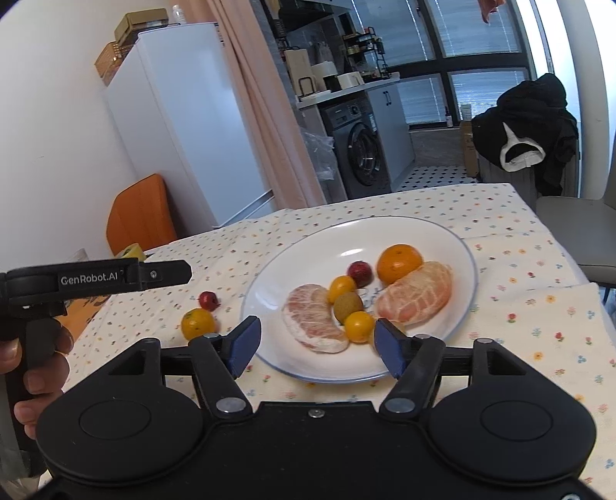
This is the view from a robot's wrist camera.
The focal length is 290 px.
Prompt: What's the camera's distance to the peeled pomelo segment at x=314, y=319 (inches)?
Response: Approximately 9.5 in.

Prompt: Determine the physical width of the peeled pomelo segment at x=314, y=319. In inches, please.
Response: Approximately 1.6 in.

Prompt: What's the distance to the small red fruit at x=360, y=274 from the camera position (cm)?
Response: Approximately 27.2 cm.

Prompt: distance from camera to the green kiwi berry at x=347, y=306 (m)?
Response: Approximately 0.238 m.

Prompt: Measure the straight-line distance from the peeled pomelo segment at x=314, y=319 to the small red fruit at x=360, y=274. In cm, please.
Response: Approximately 6.5 cm.

